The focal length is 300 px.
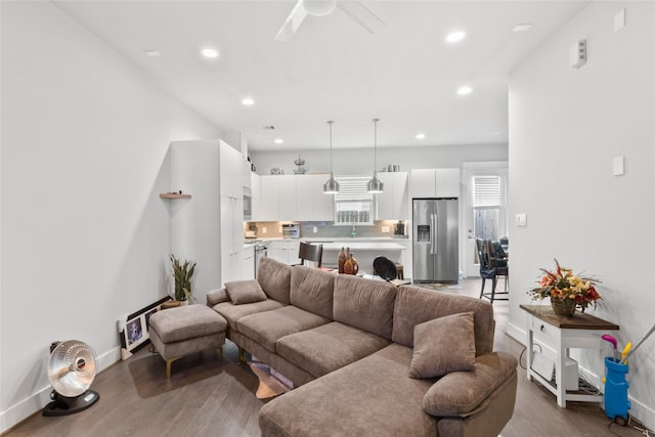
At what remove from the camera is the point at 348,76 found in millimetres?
3494

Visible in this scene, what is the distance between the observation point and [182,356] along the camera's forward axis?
2.76 m

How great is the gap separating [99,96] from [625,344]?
4.70 m

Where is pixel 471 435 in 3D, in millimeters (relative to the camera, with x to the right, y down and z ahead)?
(673, 1015, 1401)

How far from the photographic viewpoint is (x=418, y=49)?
2941mm

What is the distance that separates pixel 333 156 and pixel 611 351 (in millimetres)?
5991

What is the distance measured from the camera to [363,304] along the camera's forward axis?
2.44m

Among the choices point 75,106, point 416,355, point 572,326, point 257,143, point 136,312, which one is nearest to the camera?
point 416,355

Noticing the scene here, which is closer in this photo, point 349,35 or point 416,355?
point 416,355

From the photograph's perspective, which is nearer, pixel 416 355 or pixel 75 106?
pixel 416 355

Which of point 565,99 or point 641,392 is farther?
point 565,99

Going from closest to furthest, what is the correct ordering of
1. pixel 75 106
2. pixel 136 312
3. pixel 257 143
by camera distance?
1. pixel 75 106
2. pixel 136 312
3. pixel 257 143

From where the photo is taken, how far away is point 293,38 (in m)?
2.76

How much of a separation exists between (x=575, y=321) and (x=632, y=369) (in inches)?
17.0

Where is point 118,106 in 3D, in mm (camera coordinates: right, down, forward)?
(-2078, -1108, 2975)

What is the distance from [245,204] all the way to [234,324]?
8.84ft

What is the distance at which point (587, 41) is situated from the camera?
94.2 inches

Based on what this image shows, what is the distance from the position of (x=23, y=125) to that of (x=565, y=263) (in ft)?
14.5

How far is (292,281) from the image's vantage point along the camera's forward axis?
3.22 metres

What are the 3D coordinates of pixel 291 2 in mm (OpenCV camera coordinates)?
(-281, -1670, 2316)

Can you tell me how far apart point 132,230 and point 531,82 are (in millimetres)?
4451

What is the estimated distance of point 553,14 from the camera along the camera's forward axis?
97.7 inches

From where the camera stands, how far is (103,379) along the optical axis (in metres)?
2.63
